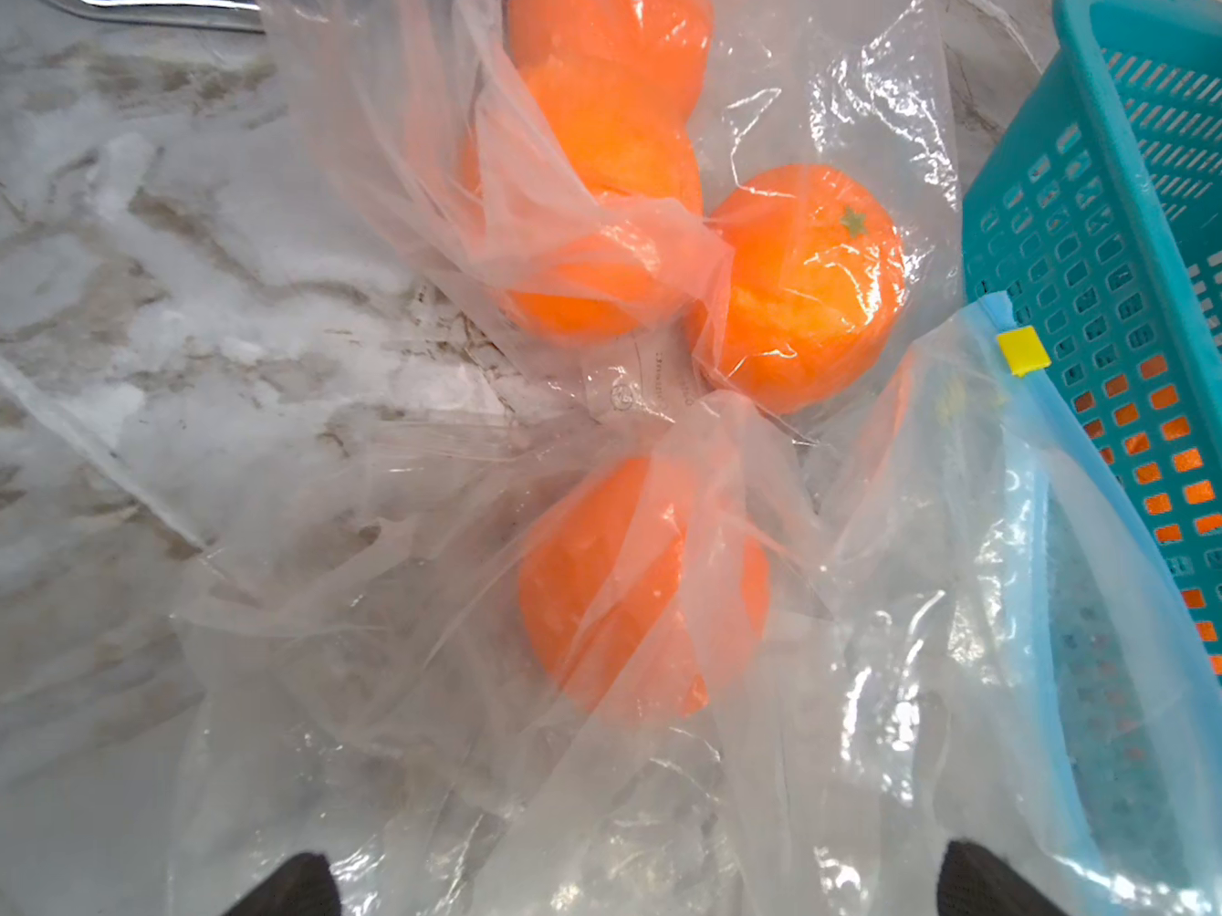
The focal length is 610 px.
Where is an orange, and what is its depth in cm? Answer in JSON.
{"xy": [816, 287], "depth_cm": 18.6}
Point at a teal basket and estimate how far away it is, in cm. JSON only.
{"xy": [1206, 211], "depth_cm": 35.4}
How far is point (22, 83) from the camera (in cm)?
18.0
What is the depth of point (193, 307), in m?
0.18
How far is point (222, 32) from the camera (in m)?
0.20
